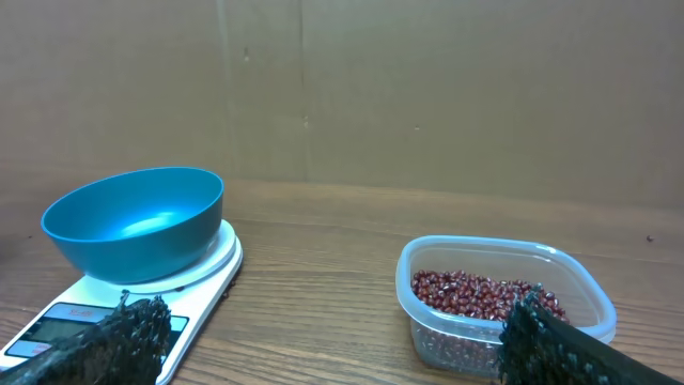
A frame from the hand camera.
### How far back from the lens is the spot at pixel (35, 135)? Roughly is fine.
734mm

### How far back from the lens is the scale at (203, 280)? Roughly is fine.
359mm

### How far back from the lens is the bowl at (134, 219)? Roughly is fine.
417mm

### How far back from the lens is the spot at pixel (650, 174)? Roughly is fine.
532mm

